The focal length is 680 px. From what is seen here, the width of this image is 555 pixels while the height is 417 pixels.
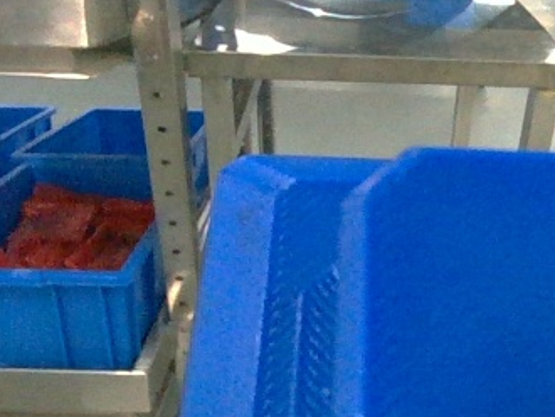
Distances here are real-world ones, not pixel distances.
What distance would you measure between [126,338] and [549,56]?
2.409 feet

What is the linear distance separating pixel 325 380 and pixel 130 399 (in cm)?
101.7

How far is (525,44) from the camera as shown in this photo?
0.989 m

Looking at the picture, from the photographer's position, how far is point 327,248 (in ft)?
0.266

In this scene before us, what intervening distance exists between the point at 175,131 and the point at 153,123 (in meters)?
0.030

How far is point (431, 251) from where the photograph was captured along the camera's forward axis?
6.5 centimetres

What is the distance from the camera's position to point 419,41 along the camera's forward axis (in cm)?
99.8

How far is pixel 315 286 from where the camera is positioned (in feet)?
0.252

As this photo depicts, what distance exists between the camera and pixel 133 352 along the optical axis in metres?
1.043

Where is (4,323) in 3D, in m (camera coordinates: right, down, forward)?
(-0.386, 0.165, 1.020)

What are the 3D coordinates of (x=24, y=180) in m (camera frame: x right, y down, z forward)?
(-0.486, -0.054, 1.390)

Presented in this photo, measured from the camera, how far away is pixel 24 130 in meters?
1.677

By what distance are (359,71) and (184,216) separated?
327 mm

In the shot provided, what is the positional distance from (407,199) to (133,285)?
980mm

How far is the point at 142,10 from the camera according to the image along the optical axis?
2.826 feet

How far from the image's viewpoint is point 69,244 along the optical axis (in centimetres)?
125.9

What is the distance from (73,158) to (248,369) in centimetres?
139.0

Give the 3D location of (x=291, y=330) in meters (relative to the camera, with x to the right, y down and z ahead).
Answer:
(0.002, 0.013, 0.074)
